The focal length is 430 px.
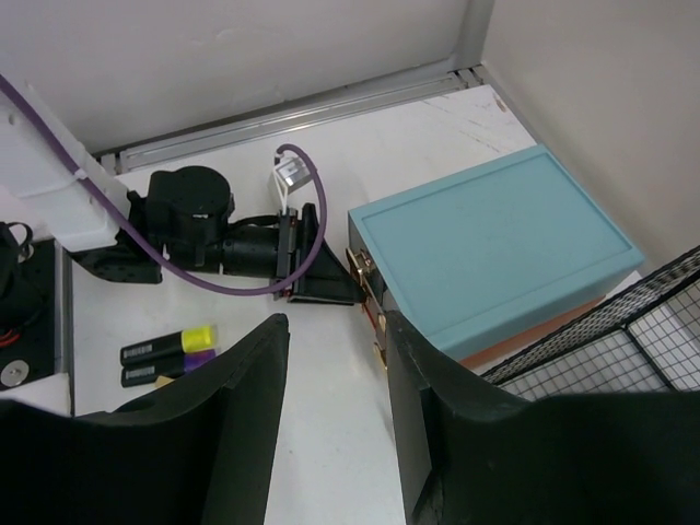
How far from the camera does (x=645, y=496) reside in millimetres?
29

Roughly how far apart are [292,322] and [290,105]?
48.0cm

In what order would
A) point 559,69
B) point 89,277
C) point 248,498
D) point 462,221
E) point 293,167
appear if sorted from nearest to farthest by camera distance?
point 248,498 < point 462,221 < point 293,167 < point 89,277 < point 559,69

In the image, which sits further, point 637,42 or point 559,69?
point 559,69

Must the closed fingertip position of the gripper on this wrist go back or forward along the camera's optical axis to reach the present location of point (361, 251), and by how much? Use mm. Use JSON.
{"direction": "forward", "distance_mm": 278}

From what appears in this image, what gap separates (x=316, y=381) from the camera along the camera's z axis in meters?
0.49

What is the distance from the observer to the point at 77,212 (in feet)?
1.15

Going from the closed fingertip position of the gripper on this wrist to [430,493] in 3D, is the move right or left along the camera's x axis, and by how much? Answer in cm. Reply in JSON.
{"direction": "right", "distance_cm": 1.7}

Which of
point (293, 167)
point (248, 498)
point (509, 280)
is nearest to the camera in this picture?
point (248, 498)

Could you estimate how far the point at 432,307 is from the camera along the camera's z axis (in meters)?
0.37

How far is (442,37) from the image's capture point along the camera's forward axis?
82.6 cm

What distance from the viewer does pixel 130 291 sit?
21.54 inches

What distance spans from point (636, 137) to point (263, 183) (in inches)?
19.40

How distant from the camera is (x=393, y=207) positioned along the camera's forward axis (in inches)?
16.73

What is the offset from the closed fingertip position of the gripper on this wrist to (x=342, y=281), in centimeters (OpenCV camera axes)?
(-0.5, -0.2, 31.8)

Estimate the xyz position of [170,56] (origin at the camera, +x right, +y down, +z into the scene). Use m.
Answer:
(-0.281, -0.323, 0.661)

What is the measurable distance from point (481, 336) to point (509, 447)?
34.0 cm

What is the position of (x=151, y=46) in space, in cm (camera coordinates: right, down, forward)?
(-30.0, -32.7, 63.8)

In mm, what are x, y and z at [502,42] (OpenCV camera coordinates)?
(252, -375, 718)

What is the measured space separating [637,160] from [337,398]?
0.47 meters

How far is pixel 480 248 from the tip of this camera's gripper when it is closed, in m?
0.28

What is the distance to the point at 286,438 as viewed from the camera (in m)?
0.46

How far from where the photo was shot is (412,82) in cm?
76.3

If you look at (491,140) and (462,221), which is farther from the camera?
(491,140)

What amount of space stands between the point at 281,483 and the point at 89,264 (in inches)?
11.21

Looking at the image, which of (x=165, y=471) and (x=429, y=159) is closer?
(x=165, y=471)

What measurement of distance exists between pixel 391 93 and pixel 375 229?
423mm
